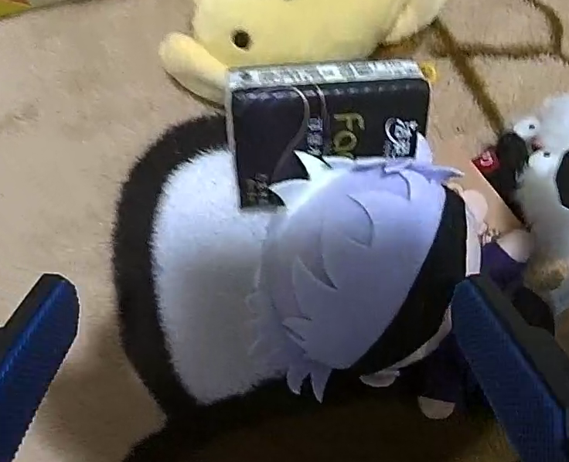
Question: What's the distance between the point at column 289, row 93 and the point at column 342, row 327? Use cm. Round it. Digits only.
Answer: 7

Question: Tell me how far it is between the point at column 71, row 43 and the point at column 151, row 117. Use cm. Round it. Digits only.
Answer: 5

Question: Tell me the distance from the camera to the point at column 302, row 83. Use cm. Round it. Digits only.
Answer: 14

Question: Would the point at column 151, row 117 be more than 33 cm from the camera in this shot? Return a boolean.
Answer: false

